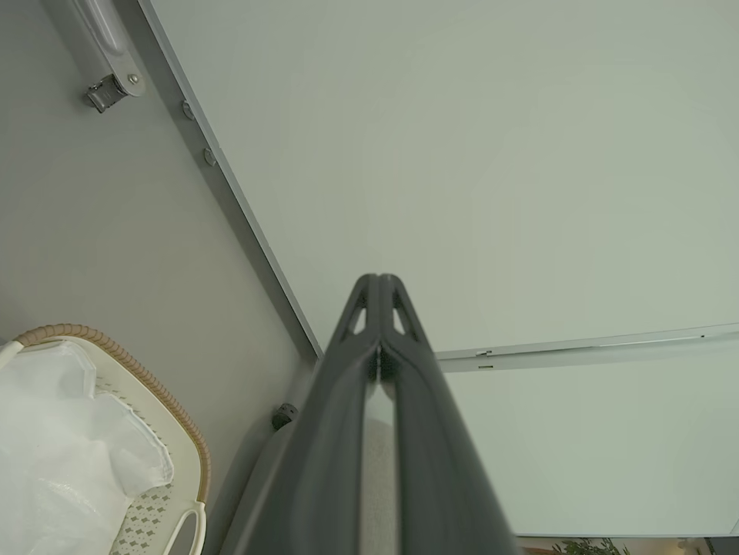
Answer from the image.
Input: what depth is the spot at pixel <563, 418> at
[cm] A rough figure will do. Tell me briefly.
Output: Approximately 96 cm.
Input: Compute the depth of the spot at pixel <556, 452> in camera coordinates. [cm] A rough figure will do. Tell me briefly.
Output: It's roughly 103 cm from the lens.
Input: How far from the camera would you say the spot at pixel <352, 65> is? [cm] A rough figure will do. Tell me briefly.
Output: Looks like 63 cm.
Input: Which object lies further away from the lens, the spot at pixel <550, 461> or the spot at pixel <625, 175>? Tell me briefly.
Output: Looks like the spot at pixel <550, 461>.
